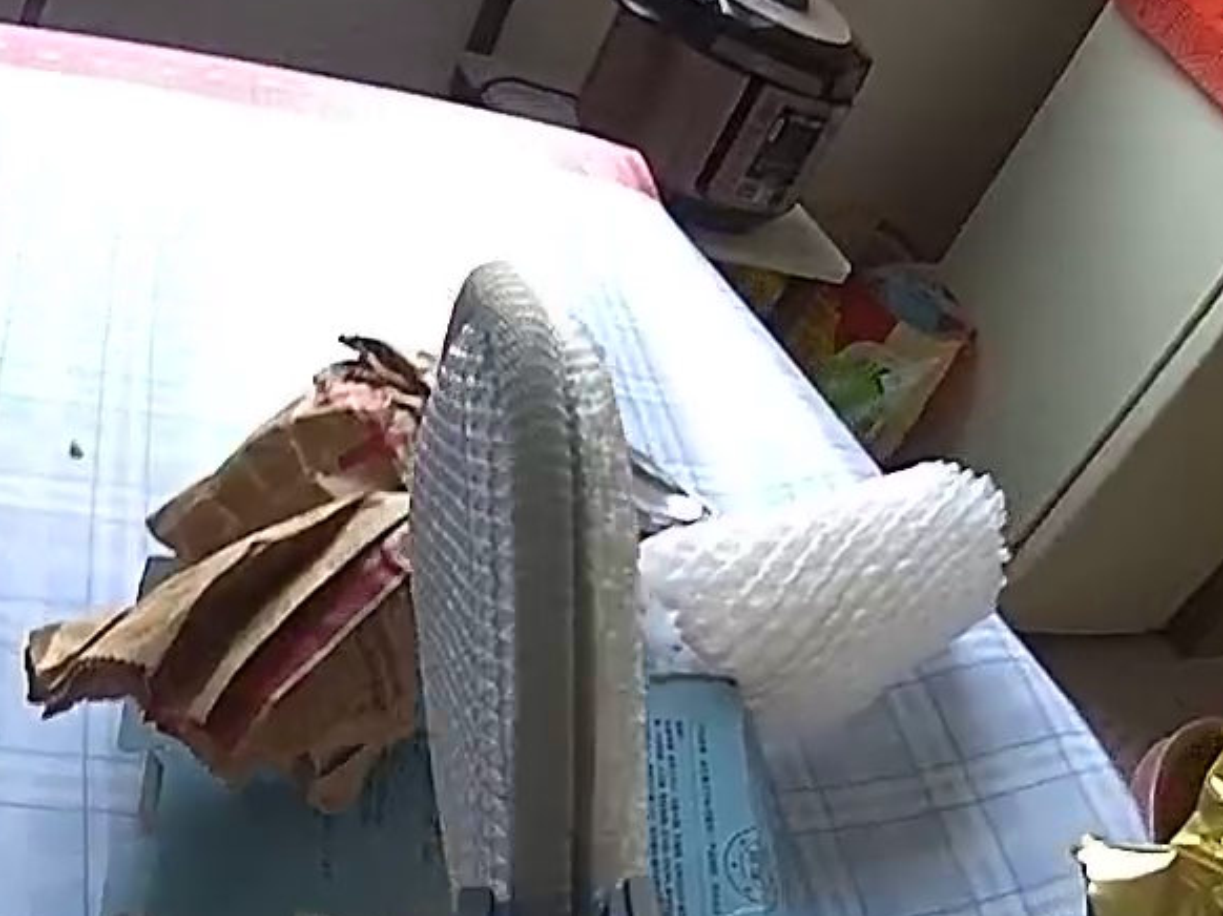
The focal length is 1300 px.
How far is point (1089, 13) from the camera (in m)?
1.727
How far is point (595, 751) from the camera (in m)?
0.115
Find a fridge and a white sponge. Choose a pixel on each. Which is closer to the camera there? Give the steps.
Fridge: pixel (1184, 293), depth ≈ 148.6 cm
White sponge: pixel (812, 606), depth ≈ 37.2 cm
Compare the depths: 37.2 < 148.6
Answer: white sponge
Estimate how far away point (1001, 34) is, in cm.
172.0
